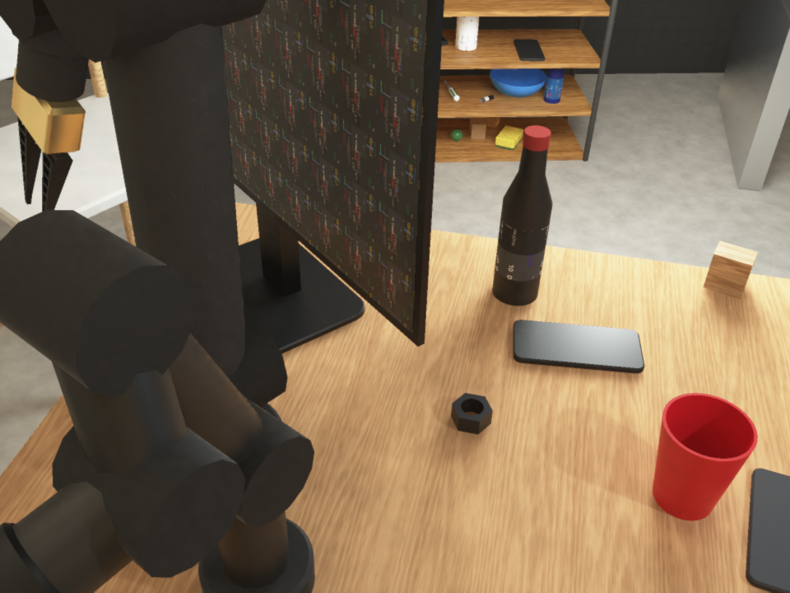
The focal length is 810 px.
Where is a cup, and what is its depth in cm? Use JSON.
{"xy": [707, 434], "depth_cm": 79.9}
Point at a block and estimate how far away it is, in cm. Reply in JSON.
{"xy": [730, 269], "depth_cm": 105.2}
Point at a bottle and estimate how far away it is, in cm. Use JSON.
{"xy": [524, 224], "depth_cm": 96.9}
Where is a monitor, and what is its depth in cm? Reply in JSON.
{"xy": [336, 160], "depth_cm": 77.5}
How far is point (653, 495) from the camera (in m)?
0.81
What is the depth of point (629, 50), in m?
3.17
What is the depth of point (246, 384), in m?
0.74
